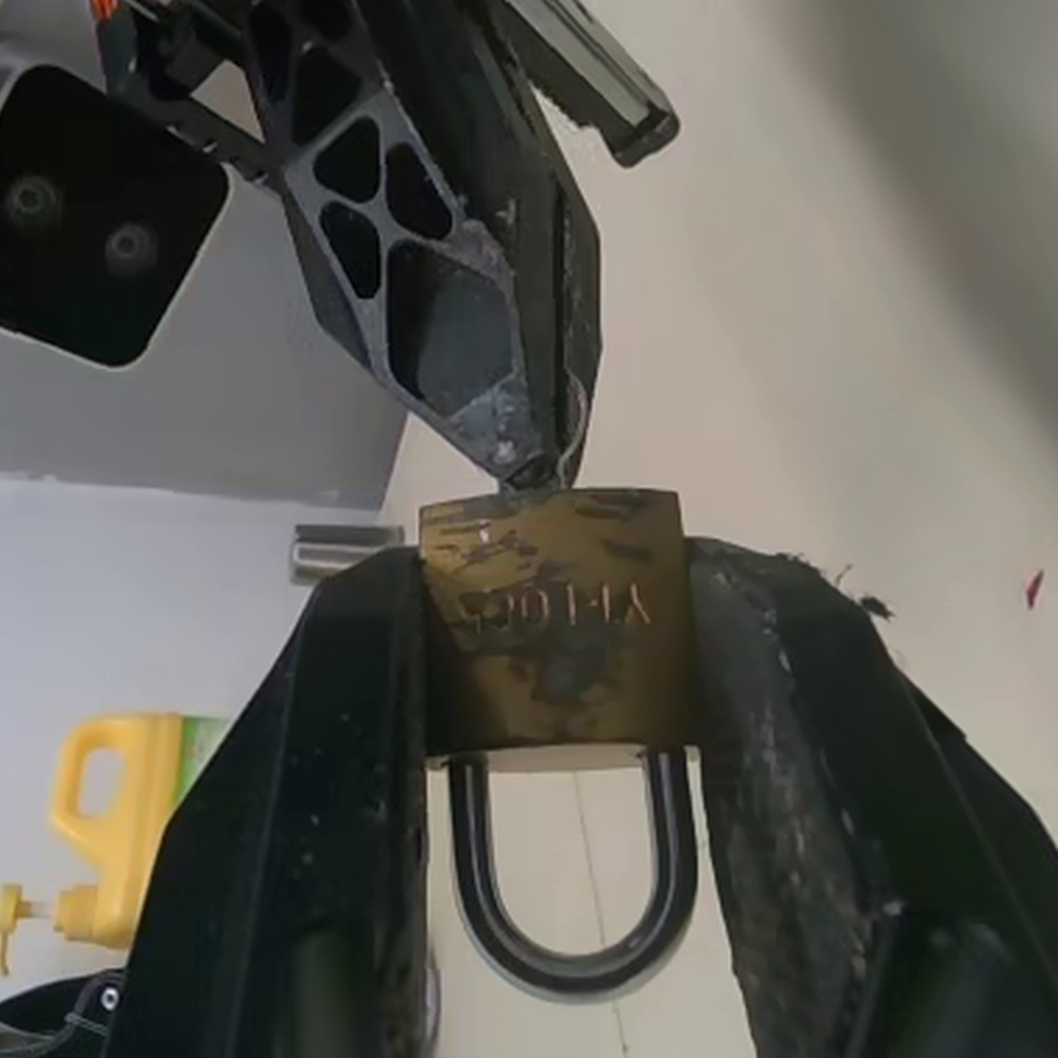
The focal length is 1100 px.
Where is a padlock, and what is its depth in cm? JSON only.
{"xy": [565, 657], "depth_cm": 9.0}
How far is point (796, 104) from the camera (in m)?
0.251
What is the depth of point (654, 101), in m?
0.179
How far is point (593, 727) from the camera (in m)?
0.088
